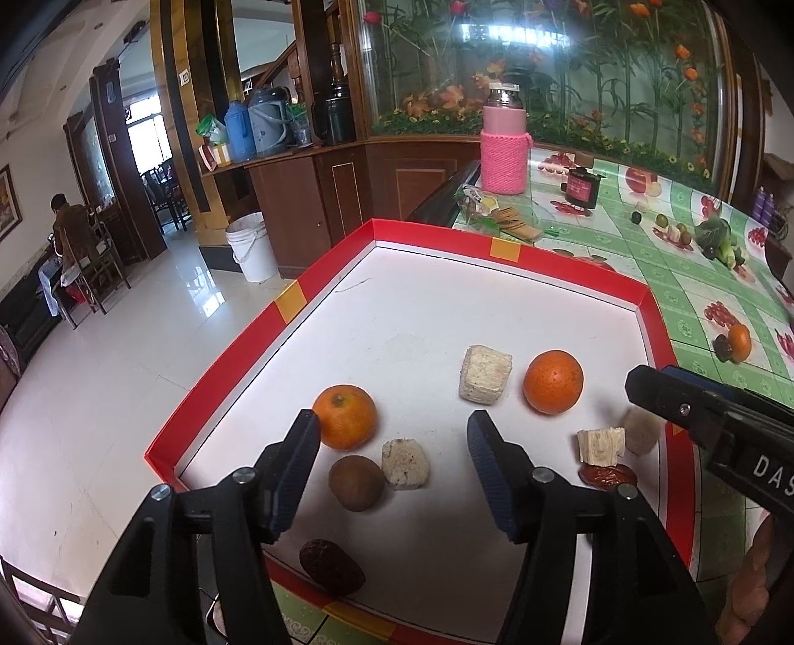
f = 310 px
Question: Which side of the larger orange at column 346, row 411 is the pale chunk at column 486, row 368 on in the image, left or right?
Answer: Right

Question: If you start at the brown round fruit at column 357, row 480 and move toward the pale chunk at column 486, row 368 in the picture, do you go down or up?
Answer: Up

Question: Measured against the brown round fruit at column 357, row 480, does the pale chunk at column 486, row 368 sit left or right in the frame?
Answer: Right

